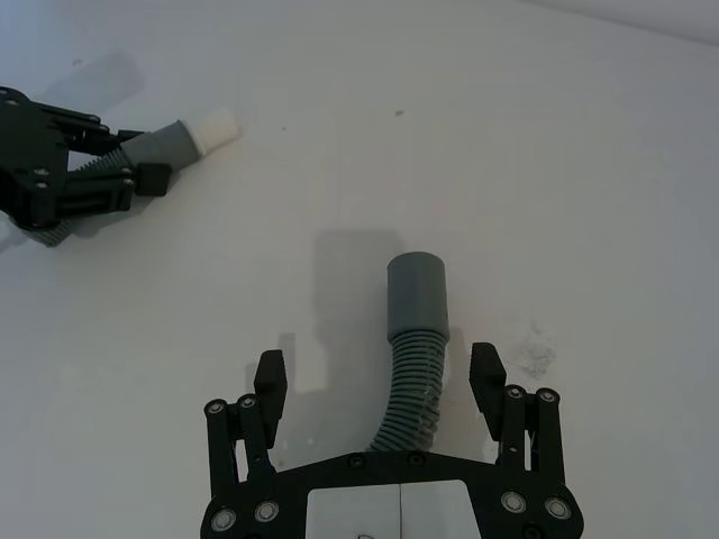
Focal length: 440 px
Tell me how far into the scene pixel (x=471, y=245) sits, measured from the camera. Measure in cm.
~24.6 cm.
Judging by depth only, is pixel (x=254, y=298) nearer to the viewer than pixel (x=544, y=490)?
Nope.
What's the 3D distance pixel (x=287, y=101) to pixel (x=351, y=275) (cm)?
~13.5 cm.
